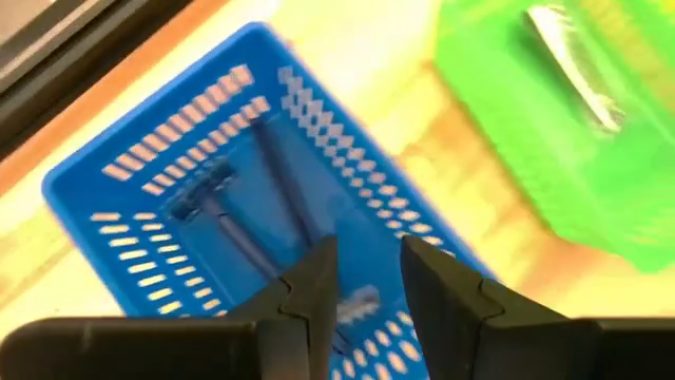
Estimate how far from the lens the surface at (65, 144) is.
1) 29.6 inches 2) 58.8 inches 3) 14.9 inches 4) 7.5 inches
4
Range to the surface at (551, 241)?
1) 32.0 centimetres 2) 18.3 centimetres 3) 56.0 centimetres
2
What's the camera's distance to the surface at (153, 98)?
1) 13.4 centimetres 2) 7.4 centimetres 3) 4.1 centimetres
1
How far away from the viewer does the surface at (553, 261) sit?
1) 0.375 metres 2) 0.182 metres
2
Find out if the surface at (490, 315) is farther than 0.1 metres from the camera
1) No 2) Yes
1
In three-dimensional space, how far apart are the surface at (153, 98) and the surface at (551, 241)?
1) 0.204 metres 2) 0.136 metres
1
